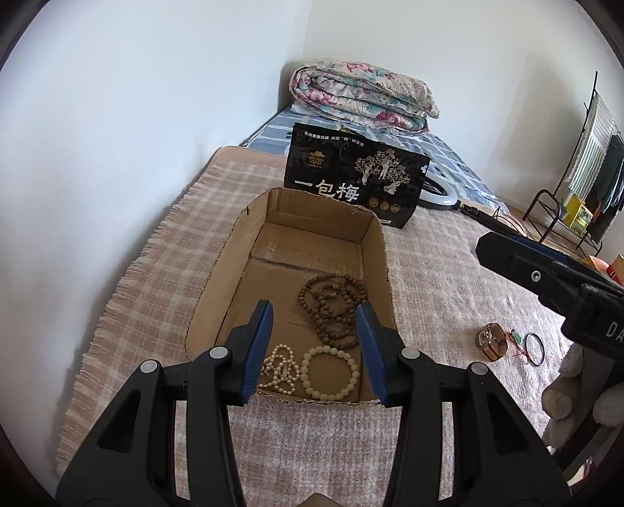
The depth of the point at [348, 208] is 0.341 metres.
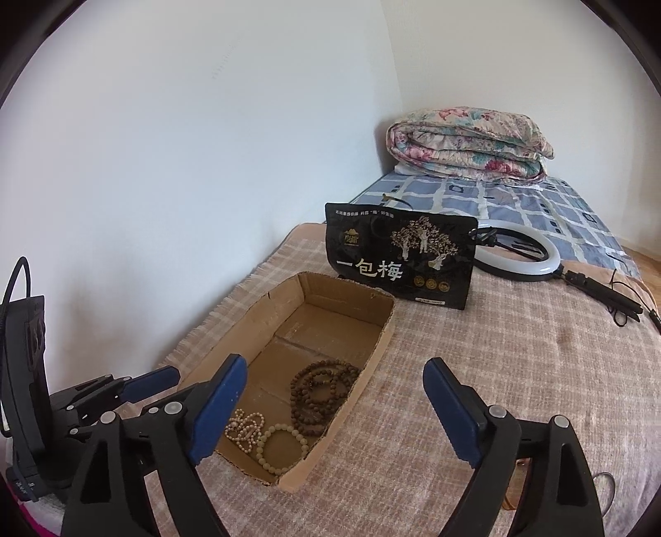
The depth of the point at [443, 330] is 0.333 metres.
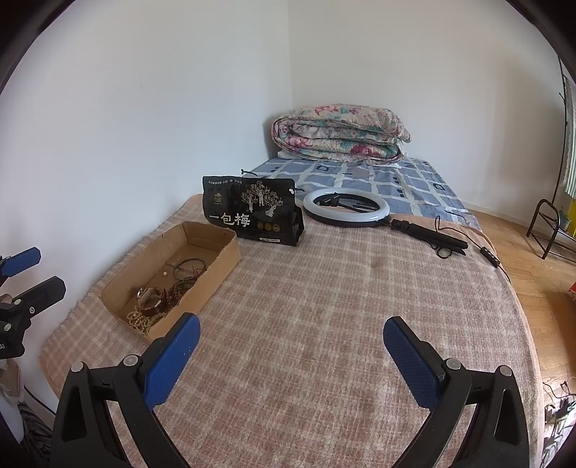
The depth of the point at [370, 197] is 0.673 metres.
